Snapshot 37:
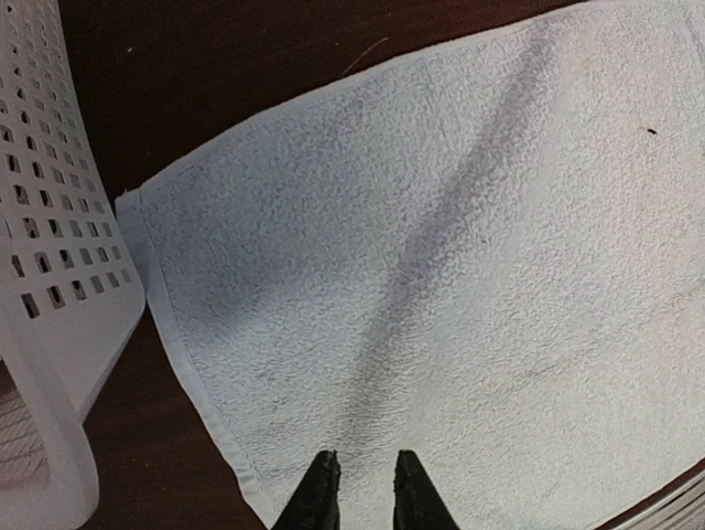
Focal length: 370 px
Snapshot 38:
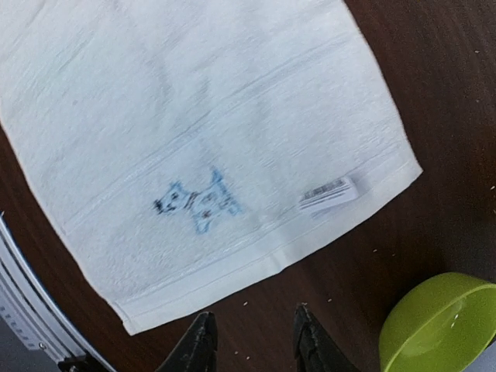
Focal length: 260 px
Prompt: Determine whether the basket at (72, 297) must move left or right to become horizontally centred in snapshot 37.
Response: right

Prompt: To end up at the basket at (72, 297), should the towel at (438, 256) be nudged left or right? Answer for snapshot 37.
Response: left

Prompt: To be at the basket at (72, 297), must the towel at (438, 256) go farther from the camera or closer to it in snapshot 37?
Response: closer

